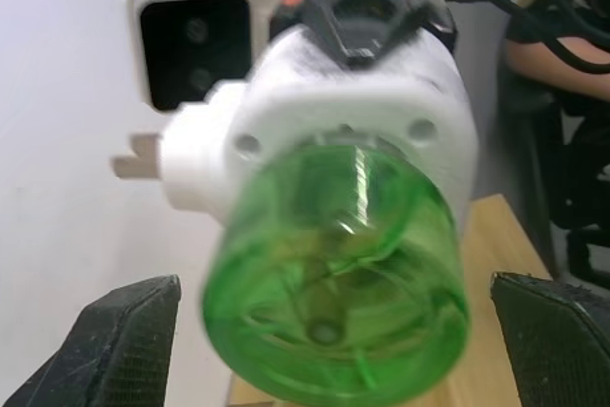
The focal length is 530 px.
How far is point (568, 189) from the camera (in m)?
0.890
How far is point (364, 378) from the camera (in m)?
0.092
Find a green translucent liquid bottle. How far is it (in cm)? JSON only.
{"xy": [336, 307], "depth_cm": 9.1}
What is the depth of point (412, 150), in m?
0.107
